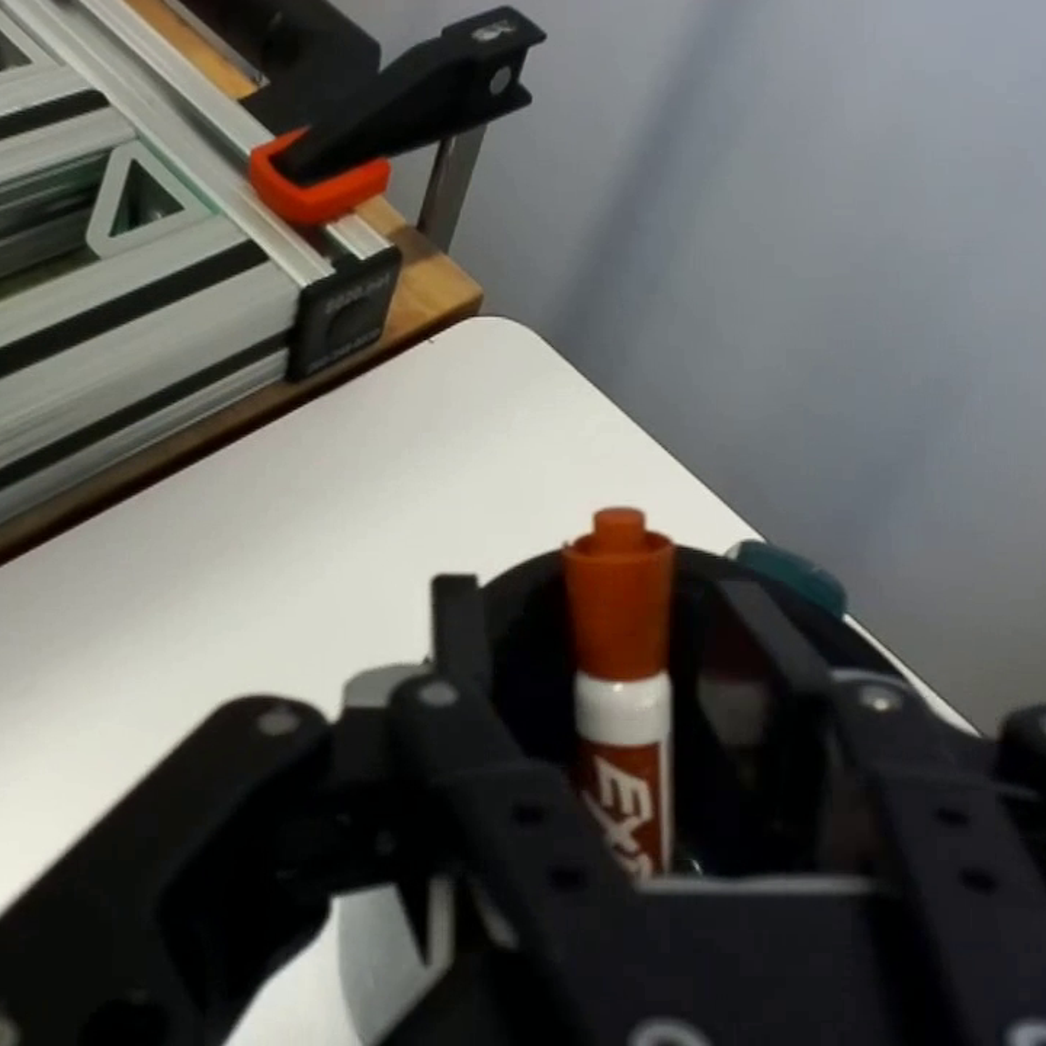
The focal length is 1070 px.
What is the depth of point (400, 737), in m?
0.12
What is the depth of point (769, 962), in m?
0.09
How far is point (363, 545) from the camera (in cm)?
29.4
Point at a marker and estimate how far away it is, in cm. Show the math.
Position in the image: (619, 561)
Edges: (574, 693), (671, 693)
Apparent size = 671 - 574 = 97 px
Actual size ~ 1.6 cm
Distance = focal length * actual size / apparent size = 1070 * 1.6 / 97 = 17.6 cm
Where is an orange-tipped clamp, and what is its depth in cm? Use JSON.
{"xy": [323, 201], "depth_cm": 30.1}
